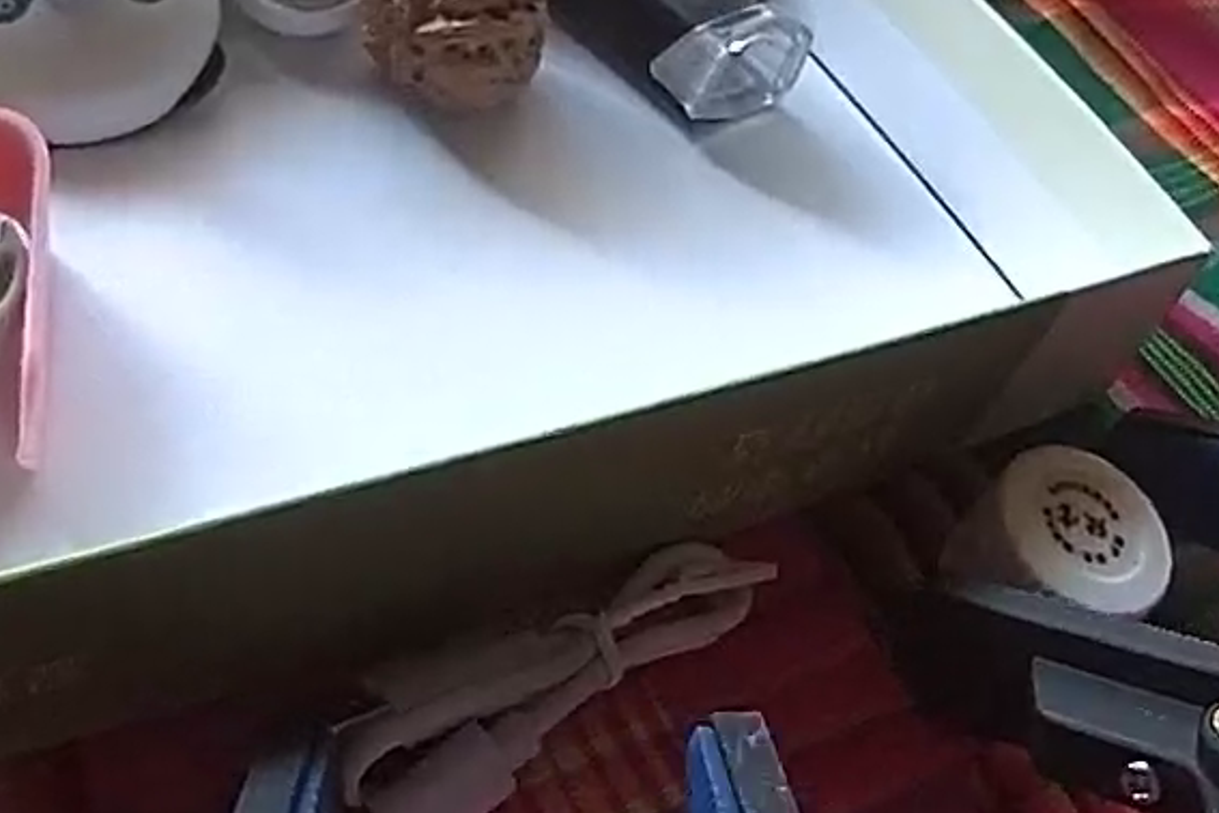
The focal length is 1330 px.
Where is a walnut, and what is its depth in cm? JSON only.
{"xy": [459, 7], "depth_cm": 18.9}
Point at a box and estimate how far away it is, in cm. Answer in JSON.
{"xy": [385, 377], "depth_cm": 17.2}
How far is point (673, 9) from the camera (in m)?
0.21
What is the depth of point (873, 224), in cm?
21.3
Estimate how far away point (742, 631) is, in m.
0.16
